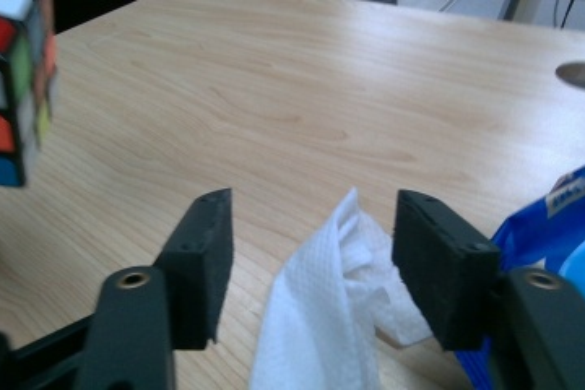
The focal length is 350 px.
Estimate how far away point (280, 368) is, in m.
0.15
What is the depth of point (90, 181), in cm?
25.0
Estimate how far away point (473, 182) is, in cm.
21.6
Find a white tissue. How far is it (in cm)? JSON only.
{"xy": [340, 293], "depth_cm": 16.3}
